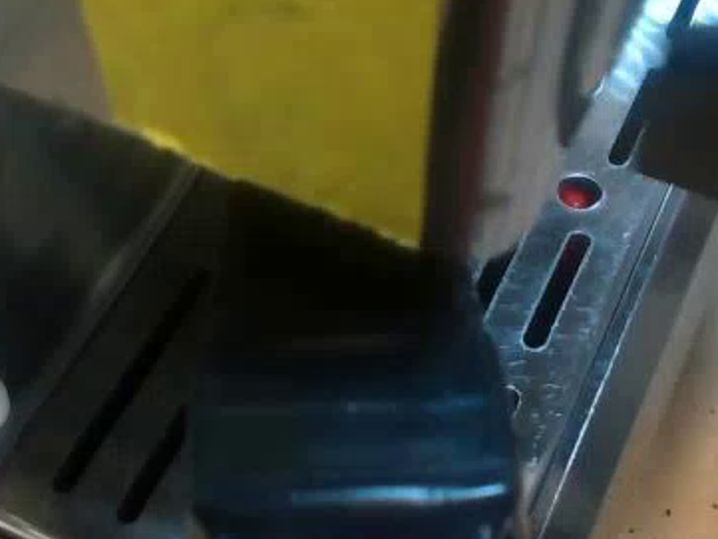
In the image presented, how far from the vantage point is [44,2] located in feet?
0.279

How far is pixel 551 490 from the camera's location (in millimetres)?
259

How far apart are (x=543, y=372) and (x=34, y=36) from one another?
20.3 centimetres

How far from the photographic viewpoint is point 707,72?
0.161 metres

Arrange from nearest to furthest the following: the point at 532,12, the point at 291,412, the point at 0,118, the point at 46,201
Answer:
1. the point at 532,12
2. the point at 291,412
3. the point at 0,118
4. the point at 46,201

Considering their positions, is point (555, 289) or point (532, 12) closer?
point (532, 12)

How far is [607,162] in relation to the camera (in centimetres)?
31.4

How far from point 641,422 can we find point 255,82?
0.726 ft

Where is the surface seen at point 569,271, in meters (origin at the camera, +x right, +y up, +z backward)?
(0.051, -0.001, -0.294)

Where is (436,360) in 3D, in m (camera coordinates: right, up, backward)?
(0.006, -0.007, -0.096)

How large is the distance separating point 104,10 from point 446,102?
0.077ft

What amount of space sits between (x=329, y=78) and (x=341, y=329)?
27mm

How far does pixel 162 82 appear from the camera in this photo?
0.083m

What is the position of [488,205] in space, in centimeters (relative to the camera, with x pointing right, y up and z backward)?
(0.8, 0.4, -8.0)

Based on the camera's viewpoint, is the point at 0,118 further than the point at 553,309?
No

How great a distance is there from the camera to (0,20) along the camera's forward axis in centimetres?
8.9

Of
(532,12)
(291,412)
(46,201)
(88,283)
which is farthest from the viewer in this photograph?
(88,283)

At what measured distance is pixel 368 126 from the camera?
7.7 centimetres

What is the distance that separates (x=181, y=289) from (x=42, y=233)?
4.4cm

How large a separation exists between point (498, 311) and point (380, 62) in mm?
218

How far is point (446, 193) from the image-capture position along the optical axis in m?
0.079

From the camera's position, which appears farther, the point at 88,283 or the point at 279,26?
the point at 88,283

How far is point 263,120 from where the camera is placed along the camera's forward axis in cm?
8.1
